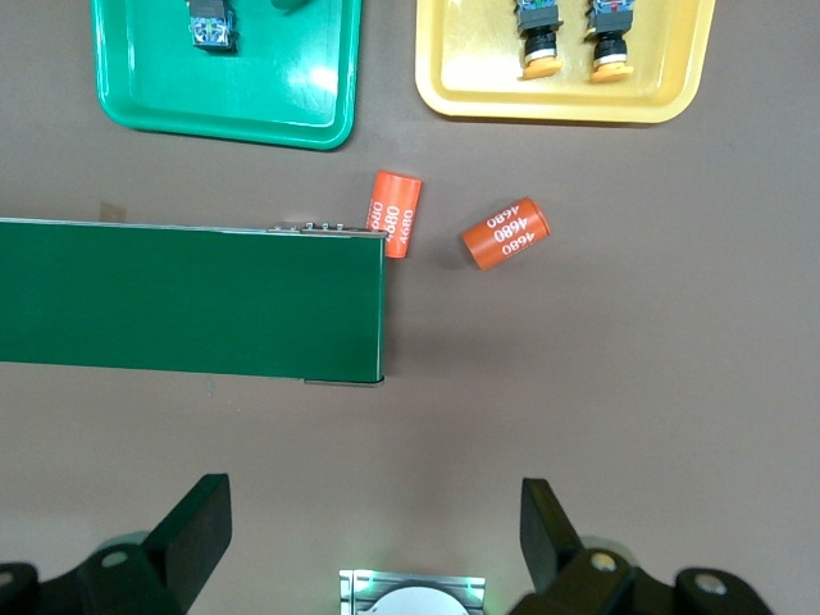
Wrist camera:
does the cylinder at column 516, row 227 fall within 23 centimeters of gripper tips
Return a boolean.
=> false
